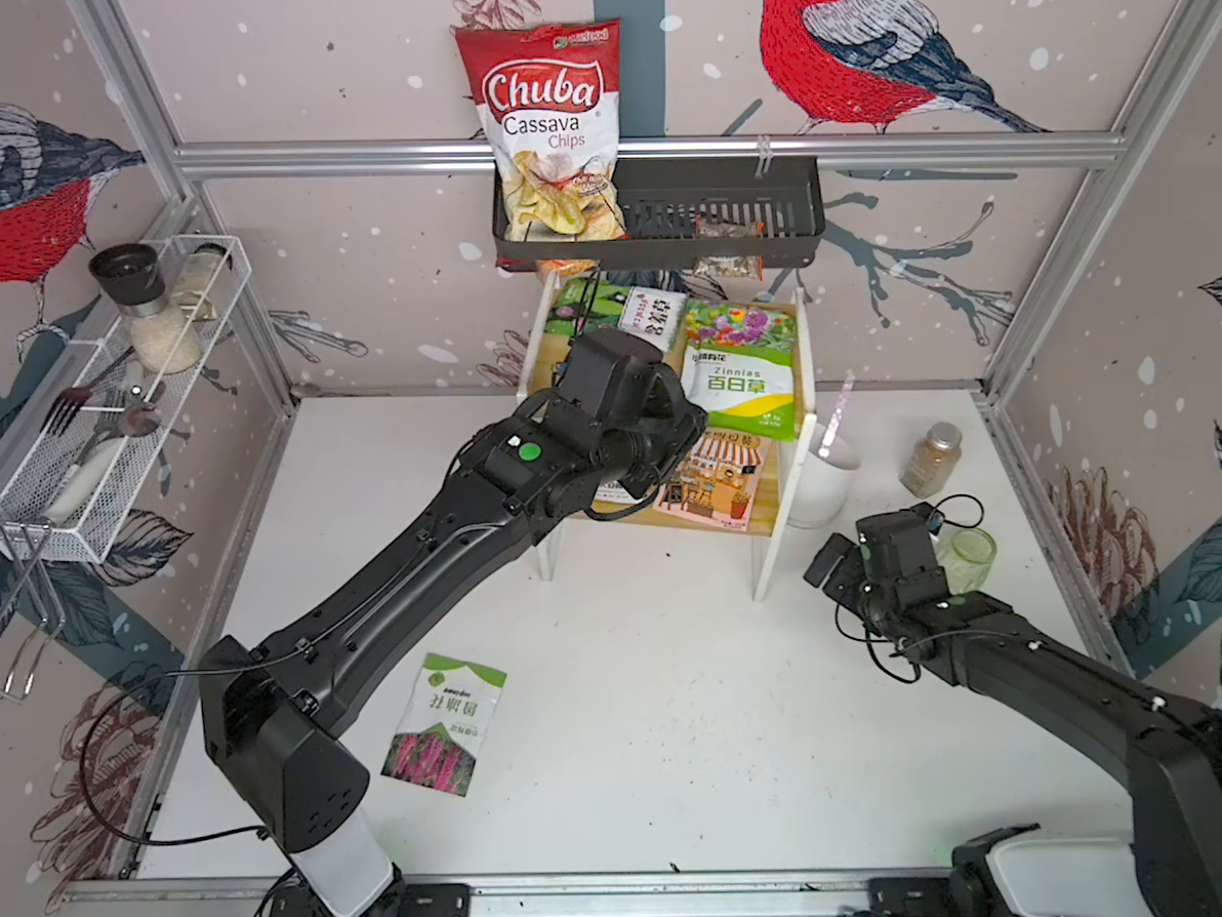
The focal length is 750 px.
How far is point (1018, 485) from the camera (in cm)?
113.1
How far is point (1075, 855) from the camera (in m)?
0.551
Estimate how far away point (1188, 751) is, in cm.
44.0
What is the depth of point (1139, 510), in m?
0.959
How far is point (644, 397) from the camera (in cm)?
57.1
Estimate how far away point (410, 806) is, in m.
0.841
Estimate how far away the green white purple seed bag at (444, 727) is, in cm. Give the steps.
Endpoints: (425, 789), (464, 665)
Physical size ≈ 14.5 cm
Size in pixels = √((464 − 425)² + (789 − 665)²) = 130 px
Distance from the camera = focal length × physical size ÷ size in pixels = 750 × 14.5 ÷ 130 = 83.7 cm
